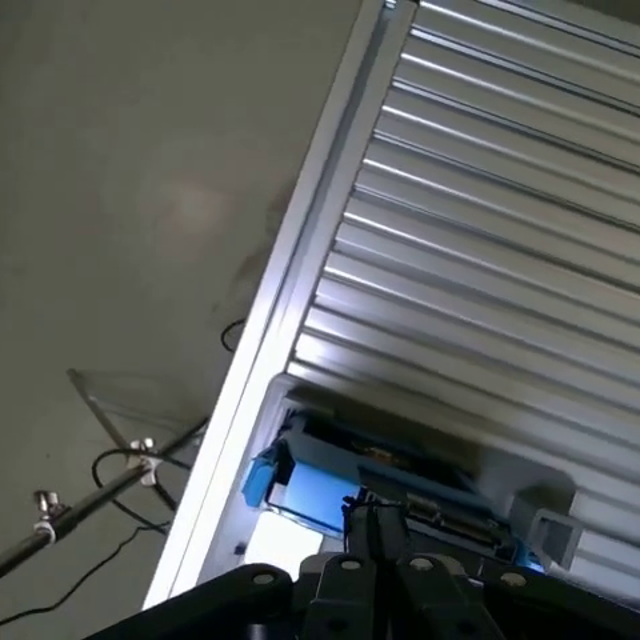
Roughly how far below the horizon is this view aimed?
87°.
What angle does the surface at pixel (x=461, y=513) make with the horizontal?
87°.
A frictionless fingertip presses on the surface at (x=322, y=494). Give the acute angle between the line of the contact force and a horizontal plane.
89°.
